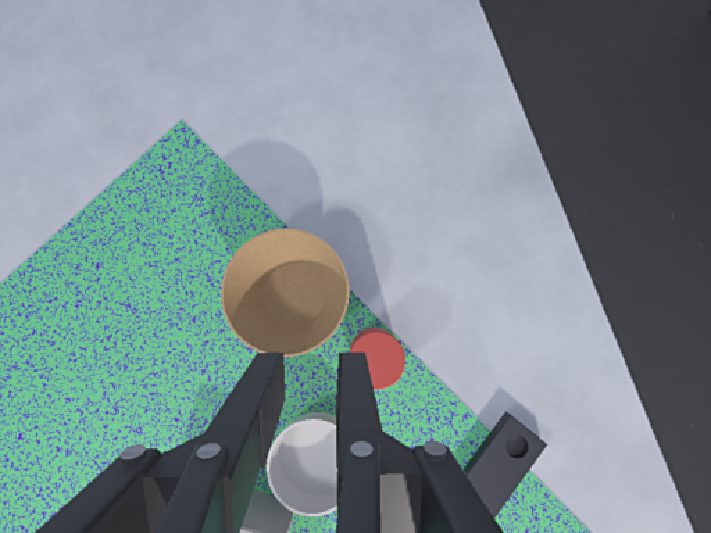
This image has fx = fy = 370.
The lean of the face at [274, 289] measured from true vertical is 90 deg.
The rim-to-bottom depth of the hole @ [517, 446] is 0.6cm.
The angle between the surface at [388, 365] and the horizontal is 0 deg.
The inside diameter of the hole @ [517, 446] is 1.6cm.
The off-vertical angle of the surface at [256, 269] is 26 deg.
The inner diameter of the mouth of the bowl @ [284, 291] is 8.1cm.
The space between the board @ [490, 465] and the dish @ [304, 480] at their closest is 7.0cm.
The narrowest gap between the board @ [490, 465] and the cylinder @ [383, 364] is 8.3cm.
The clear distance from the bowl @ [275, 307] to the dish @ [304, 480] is 4.7cm.
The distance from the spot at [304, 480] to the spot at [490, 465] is 13.0cm.
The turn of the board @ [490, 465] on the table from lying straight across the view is 51 deg.
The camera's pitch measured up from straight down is 6 deg.
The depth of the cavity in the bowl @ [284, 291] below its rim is 3.7cm.
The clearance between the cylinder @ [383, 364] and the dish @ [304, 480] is 3.5cm.
